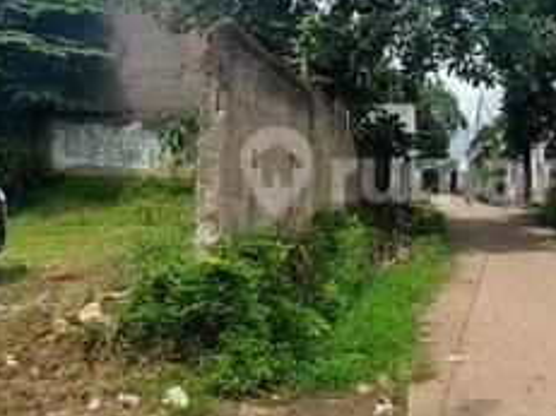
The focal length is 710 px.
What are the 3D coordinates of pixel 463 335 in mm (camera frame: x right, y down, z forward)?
(1639, 1130, 6144)

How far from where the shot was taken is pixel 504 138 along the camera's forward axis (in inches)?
868

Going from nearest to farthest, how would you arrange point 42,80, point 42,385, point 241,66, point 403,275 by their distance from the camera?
point 42,385
point 241,66
point 403,275
point 42,80

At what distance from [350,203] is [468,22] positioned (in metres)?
4.15

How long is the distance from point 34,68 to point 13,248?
1064 centimetres

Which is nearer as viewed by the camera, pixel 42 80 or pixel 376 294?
pixel 376 294

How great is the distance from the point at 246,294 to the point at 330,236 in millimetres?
3830

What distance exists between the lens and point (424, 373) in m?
5.01

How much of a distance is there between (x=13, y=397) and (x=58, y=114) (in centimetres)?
1545

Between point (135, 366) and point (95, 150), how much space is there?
1496cm

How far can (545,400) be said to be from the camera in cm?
430

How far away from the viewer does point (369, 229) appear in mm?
11449

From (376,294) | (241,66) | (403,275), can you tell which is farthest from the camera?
(403,275)

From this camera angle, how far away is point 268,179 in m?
6.46

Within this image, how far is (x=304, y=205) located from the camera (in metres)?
8.04

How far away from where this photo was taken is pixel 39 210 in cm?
1692

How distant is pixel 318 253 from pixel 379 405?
3.24 metres

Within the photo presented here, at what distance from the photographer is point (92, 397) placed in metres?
4.46

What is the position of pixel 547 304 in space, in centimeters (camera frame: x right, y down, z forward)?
(294, 107, 741)

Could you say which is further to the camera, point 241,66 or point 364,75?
point 364,75

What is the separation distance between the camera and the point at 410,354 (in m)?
5.44

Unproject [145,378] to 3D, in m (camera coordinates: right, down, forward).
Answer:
(-0.70, 0.99, 4.58)

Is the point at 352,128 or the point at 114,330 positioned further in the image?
the point at 352,128
